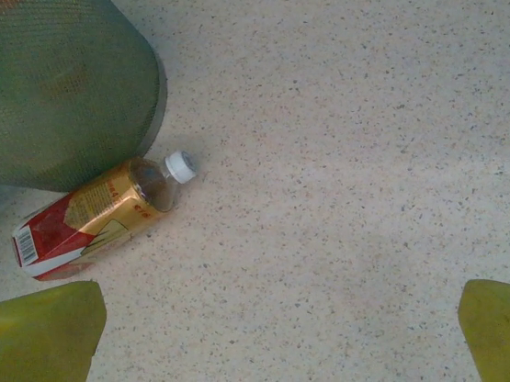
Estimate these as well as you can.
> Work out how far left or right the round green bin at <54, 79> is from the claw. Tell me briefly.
About 6 in left.
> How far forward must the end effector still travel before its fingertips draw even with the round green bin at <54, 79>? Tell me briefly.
7 in along the approach axis.
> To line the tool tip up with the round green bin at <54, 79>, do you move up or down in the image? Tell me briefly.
Up from the camera's view.
